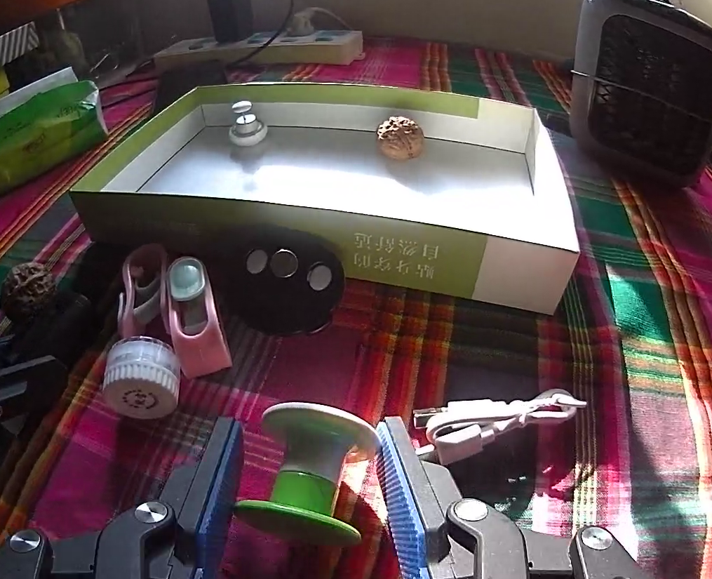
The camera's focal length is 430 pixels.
- Estimate, in the real 3D scene, the distance from the green plastic spool near (313, 474) to the spot at (339, 300). Measure in cm.
= 7
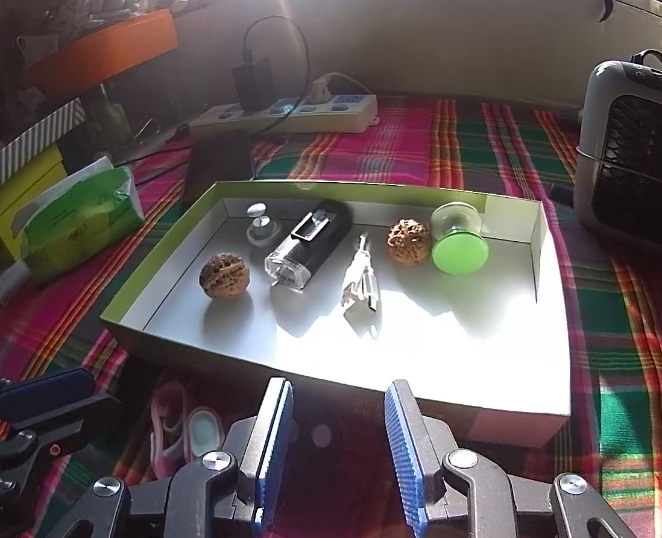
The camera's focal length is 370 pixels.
- Estimate, in the real 3D scene, the distance from the spot at (536, 476) to the spot at (602, 183). Measure in cm.
= 19
